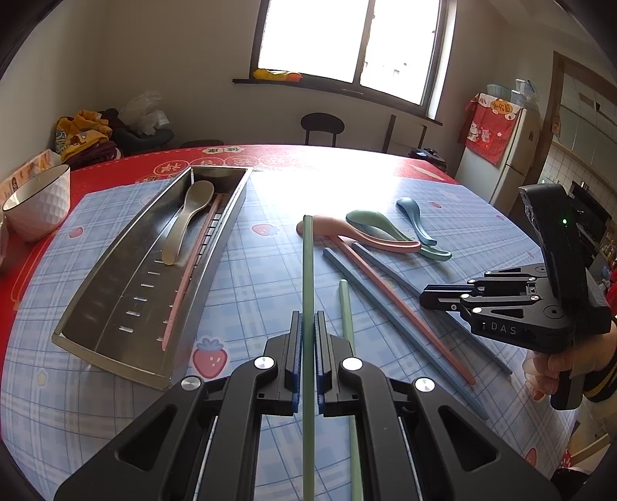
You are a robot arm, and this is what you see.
range to the green chopstick at pixel column 307, row 270: 149mm
the steel utensil tray at pixel column 116, row 328 depth from viewpoint: 134mm
the steel utensil tray at pixel column 116, row 328 ↔ the green chopstick at pixel column 307, row 270 distance: 157mm
Euclidean the spot at pixel column 146, row 183–the spot at pixel column 186, row 138: 923mm
the spot at pixel column 146, row 183 camera range: 322mm
